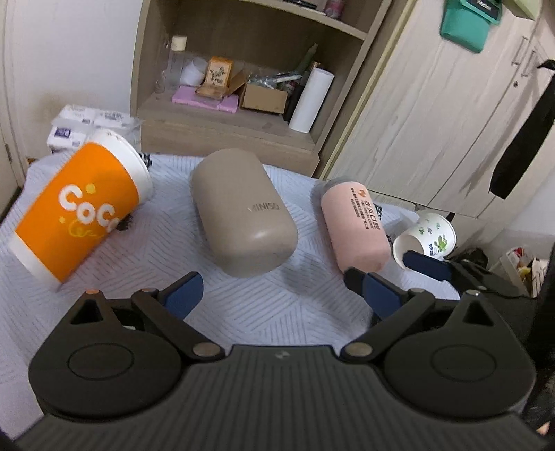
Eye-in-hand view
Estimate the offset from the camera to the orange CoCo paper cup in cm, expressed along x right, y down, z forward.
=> -14.2, -2.7, 17.3
